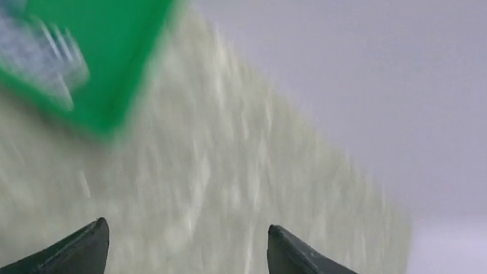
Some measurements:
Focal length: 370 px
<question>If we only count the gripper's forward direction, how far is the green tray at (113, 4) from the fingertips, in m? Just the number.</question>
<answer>0.326</answer>
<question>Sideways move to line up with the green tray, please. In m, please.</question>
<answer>left: 0.096</answer>
